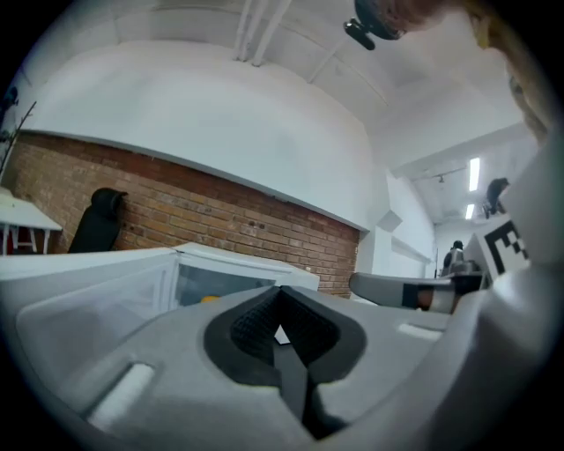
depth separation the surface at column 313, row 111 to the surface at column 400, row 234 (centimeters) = 47.4
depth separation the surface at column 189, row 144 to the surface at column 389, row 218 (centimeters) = 54.5
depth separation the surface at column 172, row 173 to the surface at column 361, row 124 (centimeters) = 85.8
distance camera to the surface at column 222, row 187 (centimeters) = 79.8
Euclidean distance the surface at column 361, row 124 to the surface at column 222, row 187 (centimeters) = 211.7
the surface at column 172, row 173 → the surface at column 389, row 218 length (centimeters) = 188.0
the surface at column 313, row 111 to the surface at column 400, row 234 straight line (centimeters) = 196.1
